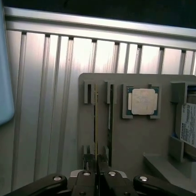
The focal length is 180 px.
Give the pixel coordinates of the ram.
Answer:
(96,119)

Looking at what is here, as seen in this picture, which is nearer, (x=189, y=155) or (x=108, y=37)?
(x=189, y=155)

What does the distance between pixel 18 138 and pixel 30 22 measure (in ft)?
0.66

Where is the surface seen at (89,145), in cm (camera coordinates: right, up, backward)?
(-1.5, -8.2, -30.4)

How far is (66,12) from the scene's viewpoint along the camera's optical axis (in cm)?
106.6

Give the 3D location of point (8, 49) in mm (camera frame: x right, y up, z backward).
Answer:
(-151, 83, -289)

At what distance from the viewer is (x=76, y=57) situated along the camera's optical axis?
304 millimetres

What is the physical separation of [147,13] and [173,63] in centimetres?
94.9

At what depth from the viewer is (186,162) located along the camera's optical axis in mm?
334

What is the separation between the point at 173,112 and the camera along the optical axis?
32.2 centimetres

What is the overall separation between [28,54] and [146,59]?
0.20 metres

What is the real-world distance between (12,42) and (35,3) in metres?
0.93

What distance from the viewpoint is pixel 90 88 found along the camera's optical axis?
11.14 inches

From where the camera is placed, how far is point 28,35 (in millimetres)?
293

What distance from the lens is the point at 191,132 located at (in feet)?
0.89

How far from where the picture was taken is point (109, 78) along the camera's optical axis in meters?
0.31

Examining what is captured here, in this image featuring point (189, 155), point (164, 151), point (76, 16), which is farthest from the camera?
point (164, 151)

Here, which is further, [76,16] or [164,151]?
[164,151]
